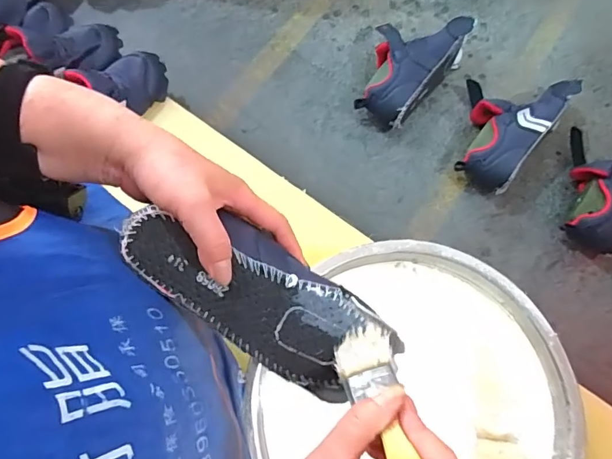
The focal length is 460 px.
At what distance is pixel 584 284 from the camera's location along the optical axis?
67.5 cm

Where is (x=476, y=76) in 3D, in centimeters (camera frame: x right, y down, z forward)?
(27.8, -25.0, 76.1)

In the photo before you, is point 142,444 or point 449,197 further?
point 449,197

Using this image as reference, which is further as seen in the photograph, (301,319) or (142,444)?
(301,319)

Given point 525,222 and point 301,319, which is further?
point 525,222

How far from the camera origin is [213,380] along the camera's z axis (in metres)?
0.34

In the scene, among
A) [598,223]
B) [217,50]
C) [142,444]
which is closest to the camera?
[142,444]

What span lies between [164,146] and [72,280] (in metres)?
0.10

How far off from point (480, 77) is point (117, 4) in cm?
60.2

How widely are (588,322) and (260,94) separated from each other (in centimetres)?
57.9

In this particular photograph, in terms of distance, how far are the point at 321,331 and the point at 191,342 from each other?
0.310ft

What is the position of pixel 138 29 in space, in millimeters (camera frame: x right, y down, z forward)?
(-267, -318, 729)

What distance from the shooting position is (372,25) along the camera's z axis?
2.559ft

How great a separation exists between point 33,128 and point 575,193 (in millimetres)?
717

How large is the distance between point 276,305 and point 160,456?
121mm

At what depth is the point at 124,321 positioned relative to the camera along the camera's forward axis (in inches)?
10.63

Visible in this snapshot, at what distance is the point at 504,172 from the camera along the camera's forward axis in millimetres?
651

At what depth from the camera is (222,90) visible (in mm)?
713

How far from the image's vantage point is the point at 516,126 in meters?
0.66

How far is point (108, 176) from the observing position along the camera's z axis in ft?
1.06

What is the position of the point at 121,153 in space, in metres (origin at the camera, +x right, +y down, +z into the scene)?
(-0.123, -0.051, 0.304)

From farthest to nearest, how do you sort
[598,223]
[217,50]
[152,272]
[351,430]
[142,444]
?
[217,50], [598,223], [152,272], [351,430], [142,444]

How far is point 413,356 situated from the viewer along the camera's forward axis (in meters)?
0.50
